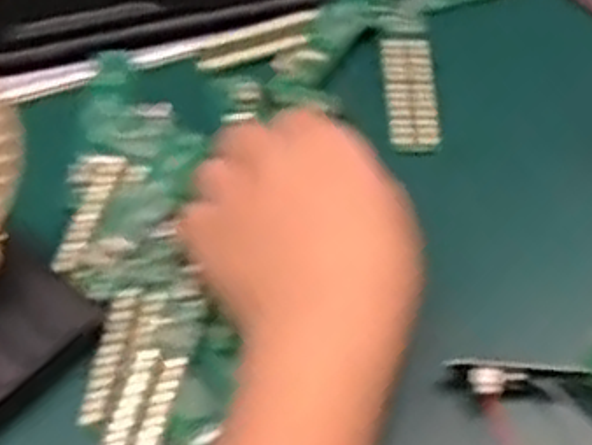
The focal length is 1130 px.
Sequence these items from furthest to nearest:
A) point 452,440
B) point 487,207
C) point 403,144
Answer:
1. point 487,207
2. point 403,144
3. point 452,440

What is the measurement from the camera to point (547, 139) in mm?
502

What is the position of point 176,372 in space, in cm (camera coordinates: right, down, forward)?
(-4.3, 5.4, 41.7)

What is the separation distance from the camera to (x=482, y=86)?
1.679ft

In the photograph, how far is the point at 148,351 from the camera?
0.419 m

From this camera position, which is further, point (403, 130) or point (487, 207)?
point (487, 207)

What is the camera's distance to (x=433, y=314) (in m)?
0.551

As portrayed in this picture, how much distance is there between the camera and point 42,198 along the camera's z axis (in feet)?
1.483

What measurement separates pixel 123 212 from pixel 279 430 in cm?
14.5

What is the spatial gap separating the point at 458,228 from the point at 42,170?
0.195 metres

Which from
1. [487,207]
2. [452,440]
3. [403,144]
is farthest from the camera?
[487,207]

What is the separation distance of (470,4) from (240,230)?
18.9cm

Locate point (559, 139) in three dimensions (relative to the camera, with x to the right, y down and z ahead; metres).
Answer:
(0.118, -0.037, 0.500)

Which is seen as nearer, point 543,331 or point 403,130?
point 403,130

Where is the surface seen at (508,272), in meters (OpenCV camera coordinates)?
(0.101, 0.024, 0.533)

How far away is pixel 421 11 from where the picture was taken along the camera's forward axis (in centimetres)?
50.9

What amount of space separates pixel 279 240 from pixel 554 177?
0.178 meters

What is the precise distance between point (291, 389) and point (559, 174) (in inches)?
8.34

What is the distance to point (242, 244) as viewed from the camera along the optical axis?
38.7cm

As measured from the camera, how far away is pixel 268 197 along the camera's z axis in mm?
393

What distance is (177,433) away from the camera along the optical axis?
413 millimetres

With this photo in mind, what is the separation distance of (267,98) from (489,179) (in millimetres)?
114

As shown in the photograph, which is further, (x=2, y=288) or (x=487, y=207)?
(x=487, y=207)
